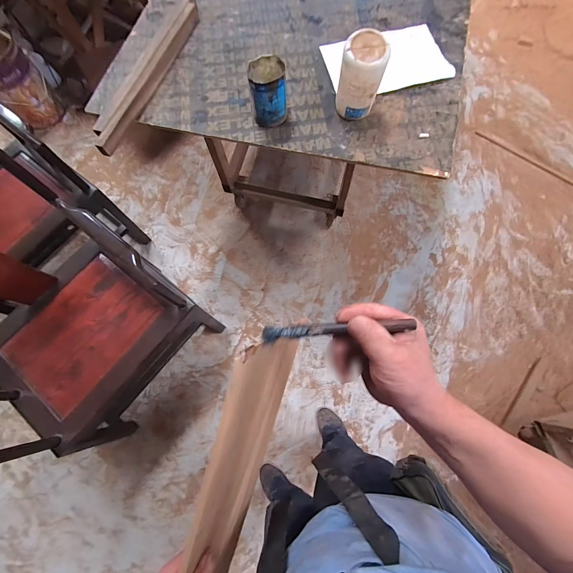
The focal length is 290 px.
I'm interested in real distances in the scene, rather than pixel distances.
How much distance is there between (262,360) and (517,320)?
1.468m

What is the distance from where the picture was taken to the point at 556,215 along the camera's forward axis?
1417mm

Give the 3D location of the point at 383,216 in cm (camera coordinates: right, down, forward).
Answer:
(48.8, -35.3, 146.9)

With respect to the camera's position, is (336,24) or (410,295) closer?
(336,24)

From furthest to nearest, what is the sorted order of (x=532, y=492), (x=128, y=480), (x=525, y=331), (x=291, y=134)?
(x=525, y=331) > (x=128, y=480) > (x=291, y=134) > (x=532, y=492)

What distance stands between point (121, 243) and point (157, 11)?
2.256 ft

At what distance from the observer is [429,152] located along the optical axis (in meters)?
0.657

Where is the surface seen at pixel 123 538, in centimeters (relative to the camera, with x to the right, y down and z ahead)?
(-62.3, 96.6, 111.7)

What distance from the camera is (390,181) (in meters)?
1.530

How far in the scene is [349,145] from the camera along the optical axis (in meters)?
0.674

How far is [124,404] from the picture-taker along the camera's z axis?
3.940ft

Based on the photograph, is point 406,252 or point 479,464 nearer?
point 479,464

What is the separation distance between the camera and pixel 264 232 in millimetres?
1486

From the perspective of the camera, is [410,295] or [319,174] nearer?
[410,295]

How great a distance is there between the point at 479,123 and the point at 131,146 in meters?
1.929

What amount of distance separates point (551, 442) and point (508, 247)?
32.63 inches

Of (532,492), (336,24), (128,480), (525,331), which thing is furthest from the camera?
(525,331)

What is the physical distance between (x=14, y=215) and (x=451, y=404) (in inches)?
55.98

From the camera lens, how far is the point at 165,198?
1.571 metres

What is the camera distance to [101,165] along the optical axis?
5.403 feet

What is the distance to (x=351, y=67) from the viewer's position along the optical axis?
1.913 ft

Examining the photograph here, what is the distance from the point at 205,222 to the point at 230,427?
4.530 ft

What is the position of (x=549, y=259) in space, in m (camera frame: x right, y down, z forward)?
(1.244, -0.125, 1.379)
